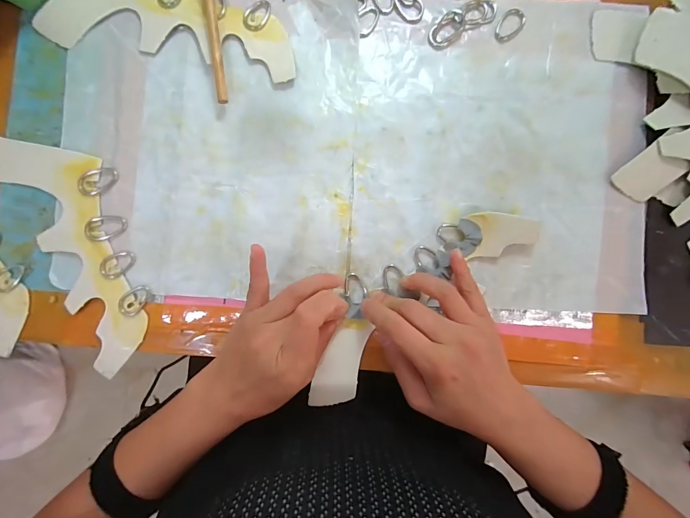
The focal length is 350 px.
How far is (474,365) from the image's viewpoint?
252mm

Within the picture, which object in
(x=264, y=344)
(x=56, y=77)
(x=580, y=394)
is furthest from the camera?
(x=580, y=394)

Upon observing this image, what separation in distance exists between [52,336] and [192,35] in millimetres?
288

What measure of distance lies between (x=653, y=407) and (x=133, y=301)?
1433 millimetres

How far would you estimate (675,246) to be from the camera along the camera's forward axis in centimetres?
31.4

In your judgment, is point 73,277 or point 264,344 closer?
point 264,344

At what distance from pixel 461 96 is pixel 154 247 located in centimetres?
29.8

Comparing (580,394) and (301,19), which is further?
(580,394)

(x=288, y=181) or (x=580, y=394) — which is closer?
(x=288, y=181)

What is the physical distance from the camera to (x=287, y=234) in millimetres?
298

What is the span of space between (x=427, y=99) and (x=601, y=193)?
17.1 cm

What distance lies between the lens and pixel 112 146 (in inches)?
11.70

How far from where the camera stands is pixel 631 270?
0.312 metres

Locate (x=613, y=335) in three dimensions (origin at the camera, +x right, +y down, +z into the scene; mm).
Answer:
(234, 66, 313)

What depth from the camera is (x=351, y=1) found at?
0.289 m

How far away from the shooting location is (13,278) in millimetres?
294

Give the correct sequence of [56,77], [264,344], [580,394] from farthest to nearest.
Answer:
[580,394] > [56,77] > [264,344]

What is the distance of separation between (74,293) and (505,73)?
42.0 cm

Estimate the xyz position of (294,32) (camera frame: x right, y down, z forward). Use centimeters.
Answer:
(-4.5, -20.0, 29.5)

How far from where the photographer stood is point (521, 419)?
273mm

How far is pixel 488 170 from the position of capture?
1.000 feet

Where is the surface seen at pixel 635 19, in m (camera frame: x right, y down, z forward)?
(0.241, -0.200, 0.287)

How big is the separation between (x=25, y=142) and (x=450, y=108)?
370 millimetres
